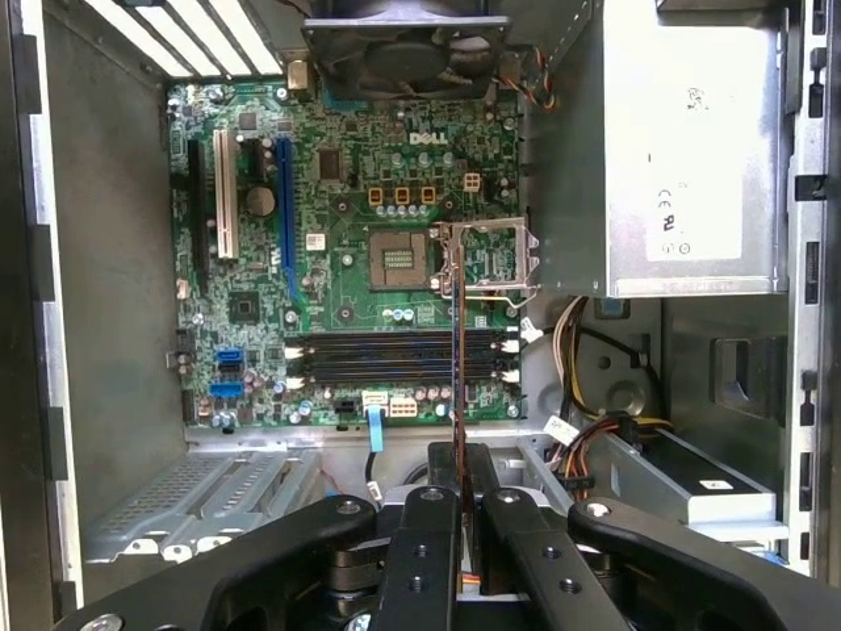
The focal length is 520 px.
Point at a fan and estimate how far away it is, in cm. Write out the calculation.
Pixel: (404, 51)
Endpoints: (310, 49), (501, 49)
Span in pixels = 501 − 310 = 191 px
Real span ≈ 9.0 cm
Depth = focal length × real span / span in pixels = 520 × 9.0 / 191 = 24.5 cm
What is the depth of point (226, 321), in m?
0.368
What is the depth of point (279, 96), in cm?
35.5
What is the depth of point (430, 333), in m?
0.364
